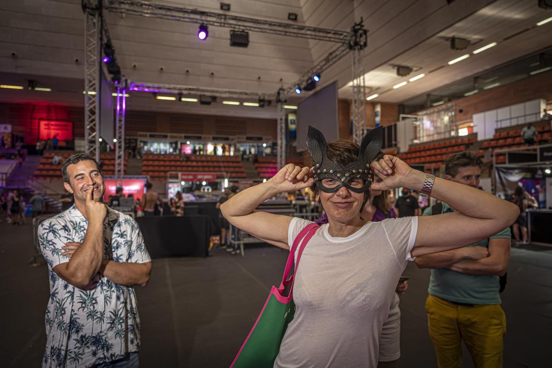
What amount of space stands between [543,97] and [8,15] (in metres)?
23.4

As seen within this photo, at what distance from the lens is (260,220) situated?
1372 mm

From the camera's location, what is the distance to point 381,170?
3.78ft

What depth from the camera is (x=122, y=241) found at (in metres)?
1.68

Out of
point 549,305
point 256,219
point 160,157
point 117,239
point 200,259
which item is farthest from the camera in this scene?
point 160,157

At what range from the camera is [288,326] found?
1.23 meters

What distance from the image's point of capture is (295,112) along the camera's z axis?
2456 cm

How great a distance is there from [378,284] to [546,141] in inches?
606

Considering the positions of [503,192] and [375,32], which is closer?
[503,192]

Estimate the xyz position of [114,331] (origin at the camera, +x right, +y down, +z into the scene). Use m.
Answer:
(-0.77, 0.70, 1.53)

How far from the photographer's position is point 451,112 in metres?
18.1

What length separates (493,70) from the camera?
15938 mm

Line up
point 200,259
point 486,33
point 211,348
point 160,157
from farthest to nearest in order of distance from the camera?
point 160,157 → point 486,33 → point 200,259 → point 211,348

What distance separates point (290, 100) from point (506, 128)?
446 inches

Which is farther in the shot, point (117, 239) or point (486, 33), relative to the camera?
point (486, 33)

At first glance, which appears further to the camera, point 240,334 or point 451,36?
point 451,36

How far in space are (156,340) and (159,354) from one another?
0.32 metres

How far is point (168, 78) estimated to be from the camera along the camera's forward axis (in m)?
16.5

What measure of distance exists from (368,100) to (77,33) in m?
15.9

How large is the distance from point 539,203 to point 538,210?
2099 millimetres

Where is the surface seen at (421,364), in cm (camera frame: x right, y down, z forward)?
(126, 156, 278)

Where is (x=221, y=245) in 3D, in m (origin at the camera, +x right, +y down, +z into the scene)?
(-1.51, 1.71, 8.99)

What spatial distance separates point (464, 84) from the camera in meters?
18.0
